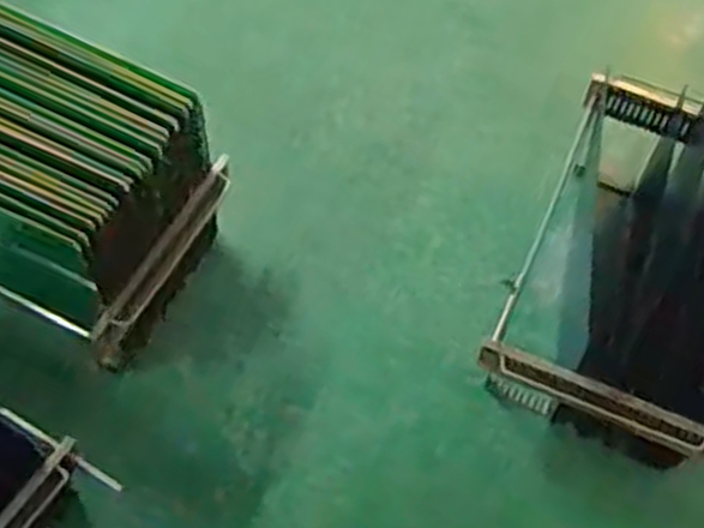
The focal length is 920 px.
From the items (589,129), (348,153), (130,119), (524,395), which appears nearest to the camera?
(130,119)

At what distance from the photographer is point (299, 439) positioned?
1.76 meters

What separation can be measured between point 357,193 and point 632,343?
75.7cm

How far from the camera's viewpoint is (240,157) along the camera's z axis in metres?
2.13

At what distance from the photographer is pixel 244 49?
7.707 feet

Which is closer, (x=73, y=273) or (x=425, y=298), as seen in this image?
(x=73, y=273)

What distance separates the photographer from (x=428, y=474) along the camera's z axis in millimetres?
1687

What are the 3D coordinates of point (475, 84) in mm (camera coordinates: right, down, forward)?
(306, -440, 2275)

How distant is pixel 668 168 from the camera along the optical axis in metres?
1.79

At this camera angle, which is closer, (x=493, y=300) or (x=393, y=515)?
(x=393, y=515)

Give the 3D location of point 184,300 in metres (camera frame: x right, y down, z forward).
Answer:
(-0.342, 0.076, 1.902)

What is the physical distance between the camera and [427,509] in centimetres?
166.0

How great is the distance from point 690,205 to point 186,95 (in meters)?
0.95

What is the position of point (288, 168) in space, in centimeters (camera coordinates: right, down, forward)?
(-14.3, -21.7, 212.7)

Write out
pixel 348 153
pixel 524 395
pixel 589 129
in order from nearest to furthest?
pixel 524 395
pixel 589 129
pixel 348 153

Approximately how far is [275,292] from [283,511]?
1.526ft

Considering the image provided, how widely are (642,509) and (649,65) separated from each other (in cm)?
111.0

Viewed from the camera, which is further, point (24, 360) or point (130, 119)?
point (24, 360)

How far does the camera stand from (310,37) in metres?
2.40

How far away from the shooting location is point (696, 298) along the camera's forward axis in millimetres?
1620

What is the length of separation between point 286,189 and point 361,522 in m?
0.79

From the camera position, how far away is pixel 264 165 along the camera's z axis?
2126 mm

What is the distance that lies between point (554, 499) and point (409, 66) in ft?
3.78
